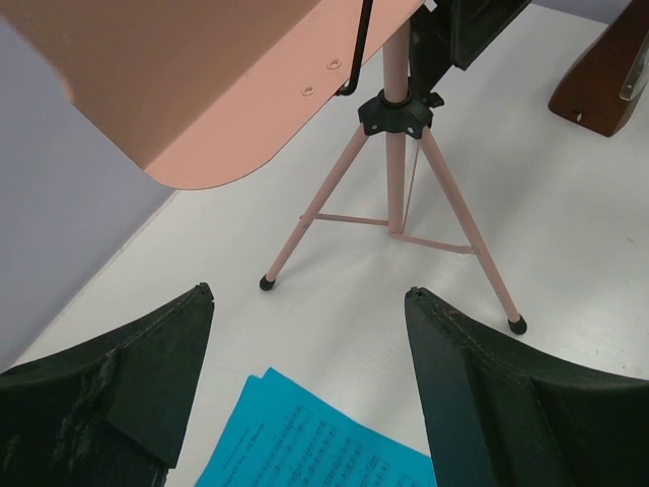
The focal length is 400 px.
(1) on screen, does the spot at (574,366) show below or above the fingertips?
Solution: below
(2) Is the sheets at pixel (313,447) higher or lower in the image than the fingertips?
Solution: lower
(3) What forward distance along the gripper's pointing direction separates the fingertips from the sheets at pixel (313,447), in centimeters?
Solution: roughly 4.0 cm
